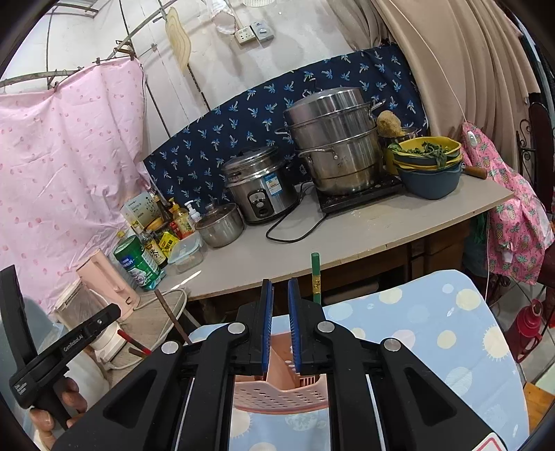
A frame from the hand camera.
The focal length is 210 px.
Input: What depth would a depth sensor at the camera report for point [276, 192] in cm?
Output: 75.8 cm
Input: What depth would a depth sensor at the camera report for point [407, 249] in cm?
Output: 59.6 cm
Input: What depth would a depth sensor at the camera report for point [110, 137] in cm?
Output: 71.3 cm
